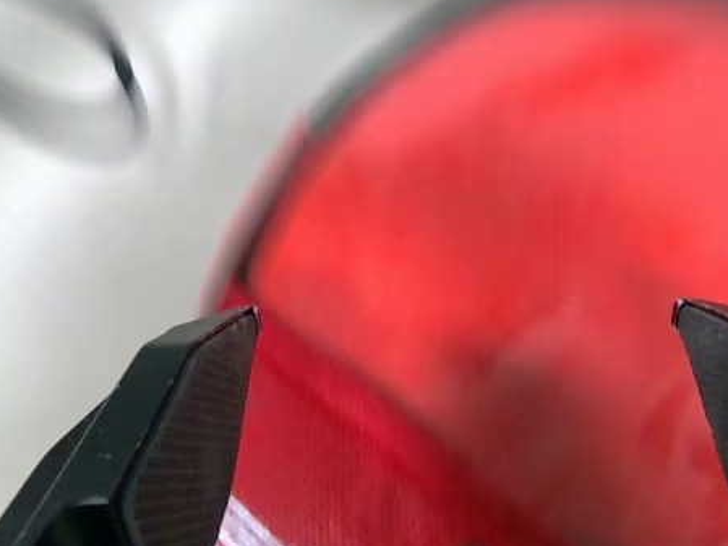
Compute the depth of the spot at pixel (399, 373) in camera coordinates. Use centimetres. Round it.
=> 16
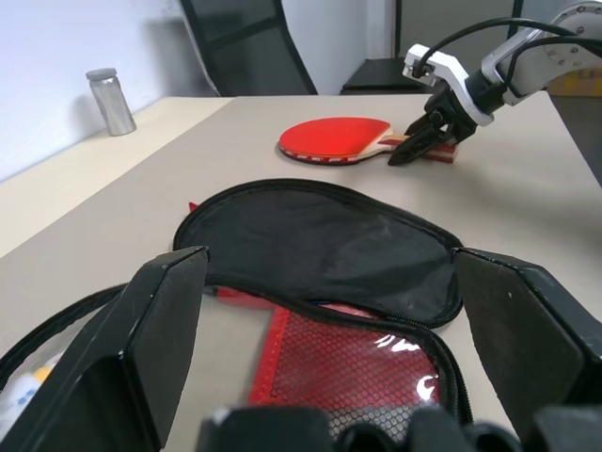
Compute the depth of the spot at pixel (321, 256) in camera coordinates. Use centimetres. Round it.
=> 32
